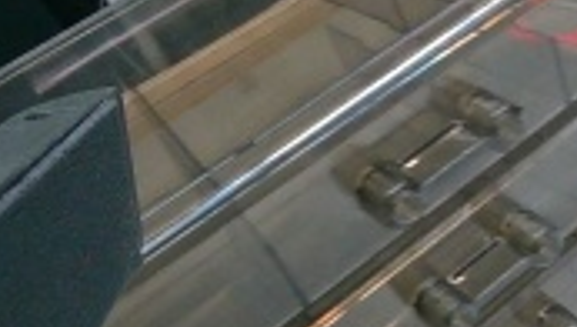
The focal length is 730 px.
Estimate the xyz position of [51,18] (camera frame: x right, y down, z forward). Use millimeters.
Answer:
(-517, -324, 1707)

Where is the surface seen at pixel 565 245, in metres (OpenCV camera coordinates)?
(0.068, 0.020, 0.170)

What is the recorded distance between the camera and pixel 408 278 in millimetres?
153

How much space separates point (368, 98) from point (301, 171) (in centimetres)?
1.8

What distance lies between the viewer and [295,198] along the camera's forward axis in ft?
0.449

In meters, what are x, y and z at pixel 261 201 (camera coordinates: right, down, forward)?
(-0.004, 0.007, 0.134)

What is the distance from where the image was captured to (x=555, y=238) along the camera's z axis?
155 millimetres

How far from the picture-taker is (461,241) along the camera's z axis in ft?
0.510

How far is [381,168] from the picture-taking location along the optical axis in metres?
0.140

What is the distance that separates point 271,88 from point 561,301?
0.123m

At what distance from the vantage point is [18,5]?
1.678 metres

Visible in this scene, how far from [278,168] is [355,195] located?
2.0cm

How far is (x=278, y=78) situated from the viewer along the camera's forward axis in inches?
9.97

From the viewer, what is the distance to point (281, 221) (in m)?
0.137

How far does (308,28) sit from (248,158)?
0.432ft

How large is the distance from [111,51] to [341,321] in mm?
124

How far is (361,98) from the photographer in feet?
0.431

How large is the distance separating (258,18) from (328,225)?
0.403ft
